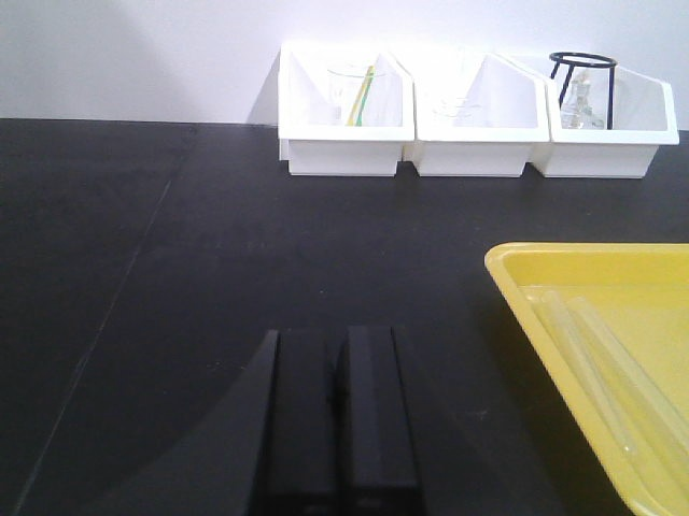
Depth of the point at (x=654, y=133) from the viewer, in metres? Approx. 0.628 metres
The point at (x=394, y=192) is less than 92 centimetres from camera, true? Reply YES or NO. YES
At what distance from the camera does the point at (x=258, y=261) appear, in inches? Approx. 18.2 inches
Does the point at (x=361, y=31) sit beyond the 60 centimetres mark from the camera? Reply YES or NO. YES
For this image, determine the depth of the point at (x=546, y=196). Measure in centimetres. Approx. 61.3 centimetres
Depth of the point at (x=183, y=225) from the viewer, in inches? Approx. 20.4 inches
